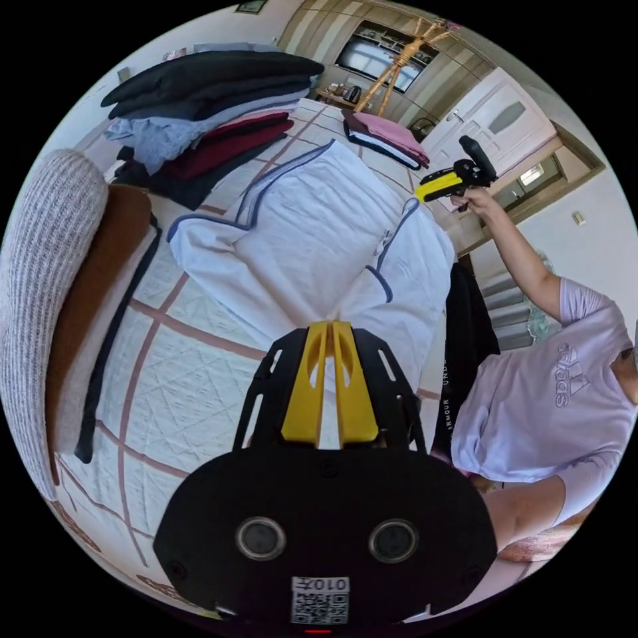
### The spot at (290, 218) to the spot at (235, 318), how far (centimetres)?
18.6 cm

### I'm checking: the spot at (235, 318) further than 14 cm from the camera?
yep

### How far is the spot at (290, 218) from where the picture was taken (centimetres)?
28.1 cm

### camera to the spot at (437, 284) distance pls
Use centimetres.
35.6 cm

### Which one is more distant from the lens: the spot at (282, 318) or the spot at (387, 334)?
the spot at (387, 334)

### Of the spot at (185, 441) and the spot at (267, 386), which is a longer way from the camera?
the spot at (185, 441)

